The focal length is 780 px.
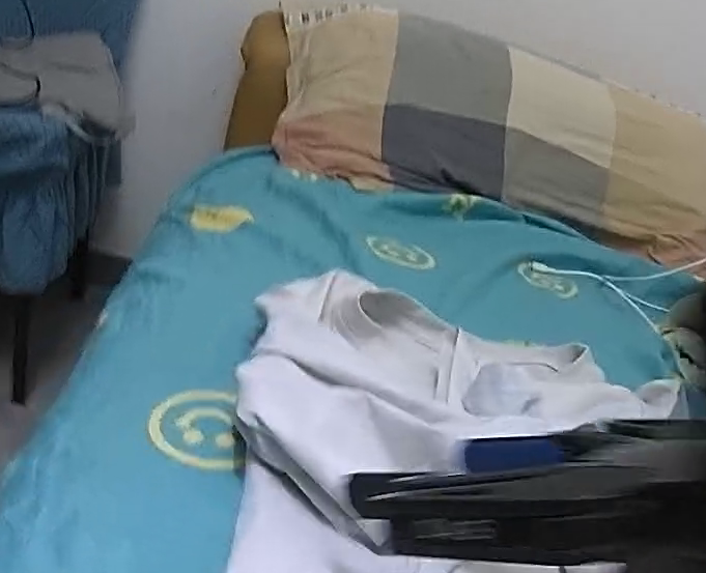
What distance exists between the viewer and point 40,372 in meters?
1.138

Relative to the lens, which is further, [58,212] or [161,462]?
[58,212]

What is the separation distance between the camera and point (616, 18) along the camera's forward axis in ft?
4.109

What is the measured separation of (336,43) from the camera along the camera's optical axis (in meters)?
1.114

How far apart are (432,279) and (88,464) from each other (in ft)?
1.448

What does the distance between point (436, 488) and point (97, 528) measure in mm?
208

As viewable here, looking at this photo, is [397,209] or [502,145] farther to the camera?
[502,145]

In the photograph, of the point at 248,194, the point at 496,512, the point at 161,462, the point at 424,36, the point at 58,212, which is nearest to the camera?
the point at 496,512

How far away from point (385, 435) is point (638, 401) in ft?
0.886

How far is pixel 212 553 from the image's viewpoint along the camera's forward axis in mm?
358

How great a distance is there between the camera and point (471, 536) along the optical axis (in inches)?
9.04

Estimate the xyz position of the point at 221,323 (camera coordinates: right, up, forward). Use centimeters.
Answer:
(-10.0, -2.7, 58.5)

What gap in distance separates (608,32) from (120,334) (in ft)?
3.447

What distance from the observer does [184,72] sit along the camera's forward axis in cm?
129.2

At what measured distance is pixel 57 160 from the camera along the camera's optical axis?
926mm

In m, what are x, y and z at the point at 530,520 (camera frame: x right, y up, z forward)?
(0.053, -0.068, 0.217)

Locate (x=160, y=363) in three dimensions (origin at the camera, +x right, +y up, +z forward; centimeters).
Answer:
(-13.2, -5.1, 52.0)

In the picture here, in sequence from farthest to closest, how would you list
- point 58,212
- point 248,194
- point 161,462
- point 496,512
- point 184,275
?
point 58,212 > point 248,194 > point 184,275 > point 161,462 > point 496,512

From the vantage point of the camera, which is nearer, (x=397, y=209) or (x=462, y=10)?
(x=397, y=209)

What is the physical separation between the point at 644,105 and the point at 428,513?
3.609 ft

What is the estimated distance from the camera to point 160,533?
0.366 metres

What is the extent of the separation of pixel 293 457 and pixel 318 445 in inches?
0.56

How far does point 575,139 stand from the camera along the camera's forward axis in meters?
1.092
